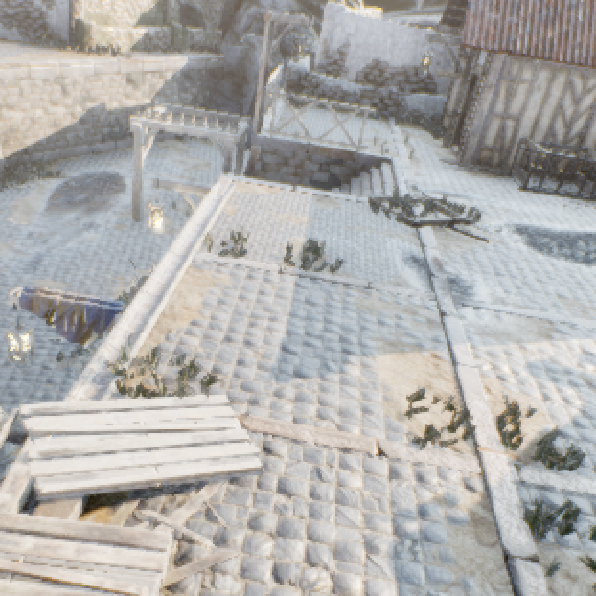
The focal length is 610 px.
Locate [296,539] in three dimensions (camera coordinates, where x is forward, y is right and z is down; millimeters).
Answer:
(4883, -21, 2024)

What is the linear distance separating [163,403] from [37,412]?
1210 mm

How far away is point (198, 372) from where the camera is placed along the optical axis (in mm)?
6716

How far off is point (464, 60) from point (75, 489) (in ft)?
67.9

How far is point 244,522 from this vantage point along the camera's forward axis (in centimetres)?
495

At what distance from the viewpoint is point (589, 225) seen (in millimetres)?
15215

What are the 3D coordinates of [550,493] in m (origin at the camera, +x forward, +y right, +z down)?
(6.01, 2.48, 1.96)

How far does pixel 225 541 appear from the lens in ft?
15.5

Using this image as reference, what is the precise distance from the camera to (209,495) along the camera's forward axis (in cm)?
513

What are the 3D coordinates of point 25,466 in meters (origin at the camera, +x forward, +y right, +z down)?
(4.81, -2.27, 1.41)

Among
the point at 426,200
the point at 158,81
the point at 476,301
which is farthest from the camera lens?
the point at 158,81

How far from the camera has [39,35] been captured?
27.7 m

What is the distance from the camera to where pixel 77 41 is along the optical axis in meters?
27.5

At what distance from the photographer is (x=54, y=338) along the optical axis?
513 inches

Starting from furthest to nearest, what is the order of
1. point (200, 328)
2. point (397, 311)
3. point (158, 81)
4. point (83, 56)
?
point (158, 81)
point (83, 56)
point (397, 311)
point (200, 328)

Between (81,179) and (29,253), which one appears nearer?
(29,253)

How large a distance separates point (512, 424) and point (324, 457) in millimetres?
2418

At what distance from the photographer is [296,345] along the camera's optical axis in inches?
308

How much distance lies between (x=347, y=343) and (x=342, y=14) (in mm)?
18942

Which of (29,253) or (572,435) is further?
(29,253)

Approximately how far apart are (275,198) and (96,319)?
5.92 meters

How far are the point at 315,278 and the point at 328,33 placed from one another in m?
17.0
